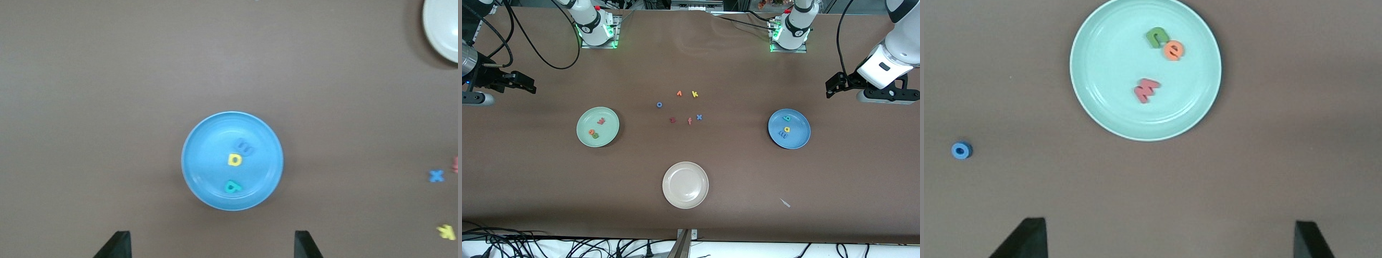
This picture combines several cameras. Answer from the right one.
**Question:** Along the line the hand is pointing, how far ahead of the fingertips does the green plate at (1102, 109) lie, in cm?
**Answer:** Around 41.6 cm to go.

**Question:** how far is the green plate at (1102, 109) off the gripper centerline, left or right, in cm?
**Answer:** 12.1 cm to the left, more or less.

